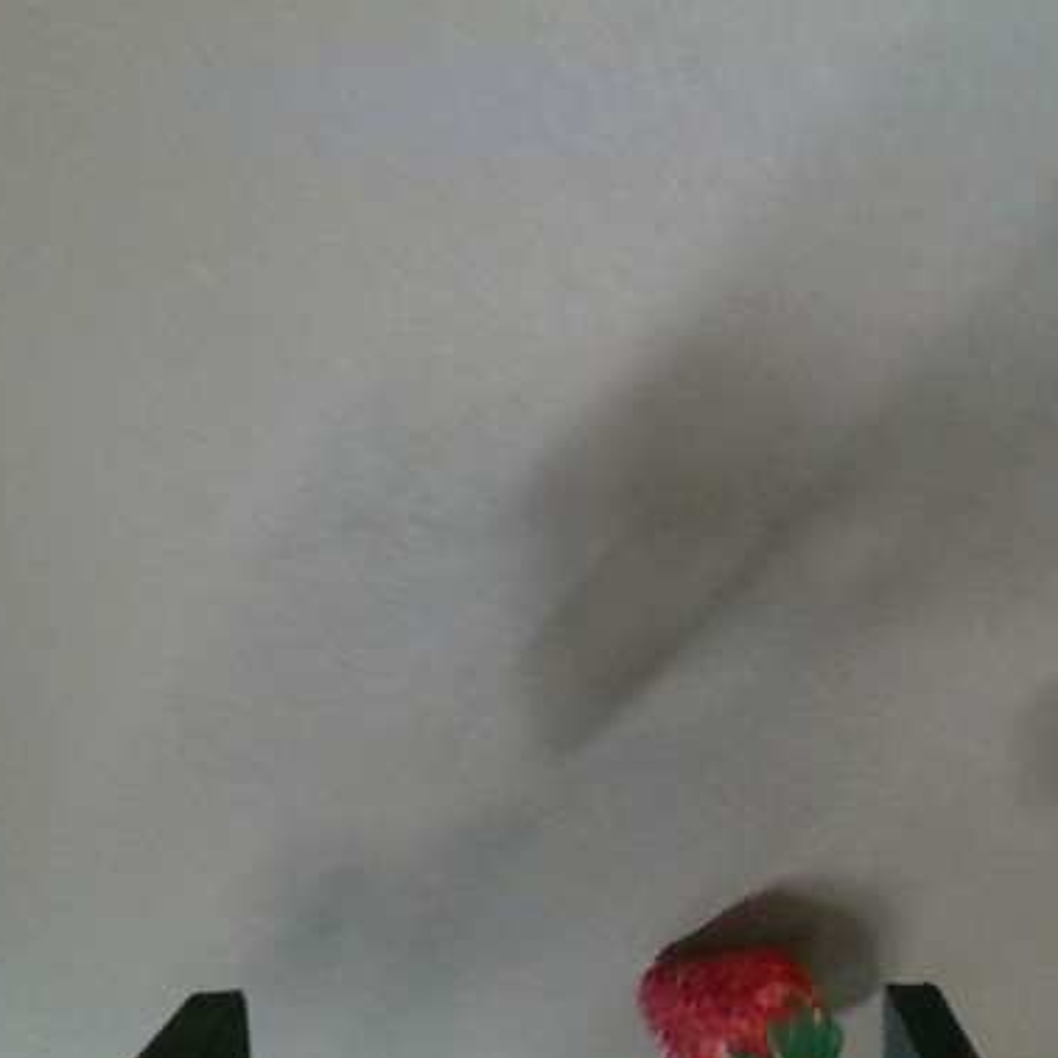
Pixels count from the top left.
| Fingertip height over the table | 3.4cm. |
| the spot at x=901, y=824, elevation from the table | 0.0cm. |
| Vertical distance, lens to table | 15.8cm. |
